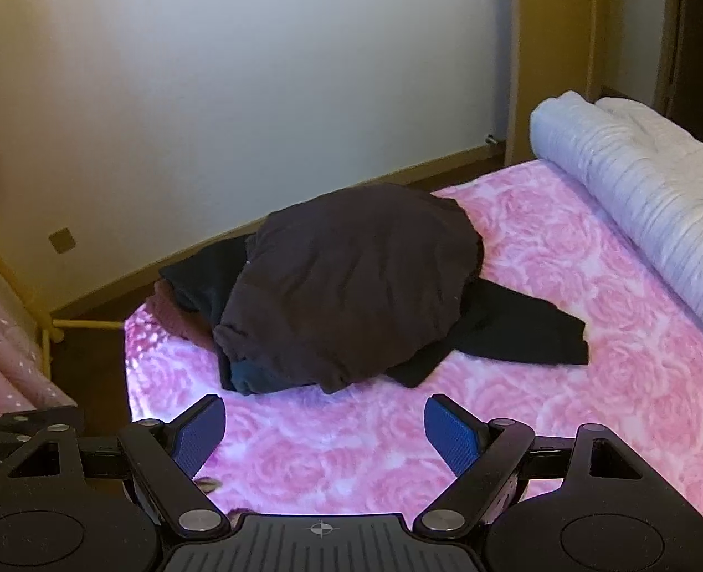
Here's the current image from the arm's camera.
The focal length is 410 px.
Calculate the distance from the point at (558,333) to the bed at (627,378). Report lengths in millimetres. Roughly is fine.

131

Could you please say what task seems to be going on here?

The gripper seems to be about to sort, pick up or fold the clothes piled on the bed.

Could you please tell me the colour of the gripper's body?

The gripper's body is mostly black.

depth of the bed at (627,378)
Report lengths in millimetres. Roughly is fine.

493

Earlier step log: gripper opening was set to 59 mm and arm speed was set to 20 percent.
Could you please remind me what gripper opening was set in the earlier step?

59 mm

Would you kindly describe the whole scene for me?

A heap of dark garments lies on a bed covered with a floral sheet, with a rolled or folded white quilt off to the right. A pale wall stands behind the bed, and a two-fingered gripper is visible along the bottom edge of the photo.

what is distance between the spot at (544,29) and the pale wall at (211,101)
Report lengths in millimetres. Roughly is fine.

1389

